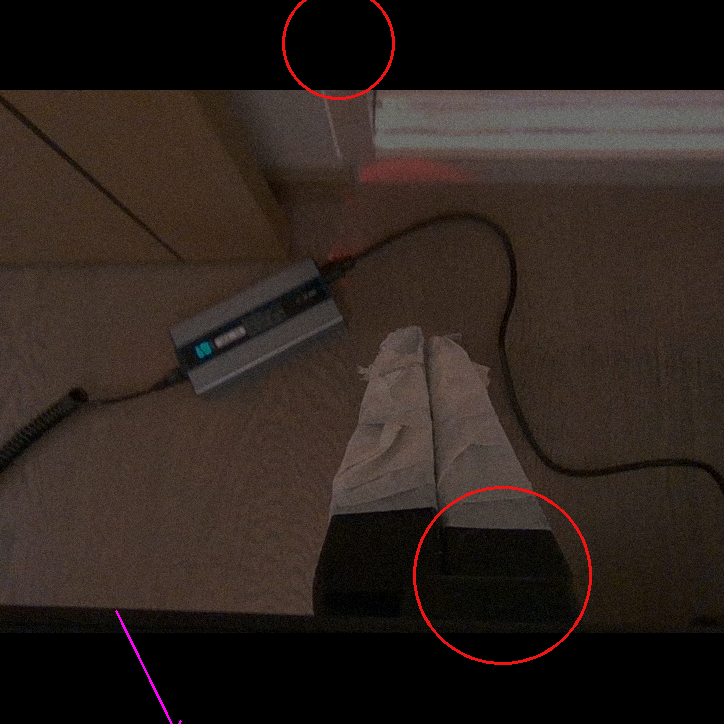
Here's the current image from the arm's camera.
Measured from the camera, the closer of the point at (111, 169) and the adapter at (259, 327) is the point at (111, 169).
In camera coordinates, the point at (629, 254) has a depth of 71.2 cm.
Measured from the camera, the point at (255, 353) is 67.5 cm away.
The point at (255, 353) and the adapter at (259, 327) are 3.7 cm apart.
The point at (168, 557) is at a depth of 68.4 cm.
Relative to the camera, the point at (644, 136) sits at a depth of 66.8 cm.
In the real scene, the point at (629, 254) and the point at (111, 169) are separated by 68.1 cm, point to point.
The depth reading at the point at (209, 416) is 71.8 cm.
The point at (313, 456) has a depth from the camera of 69.2 cm.
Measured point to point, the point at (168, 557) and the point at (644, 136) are 87.9 cm apart.
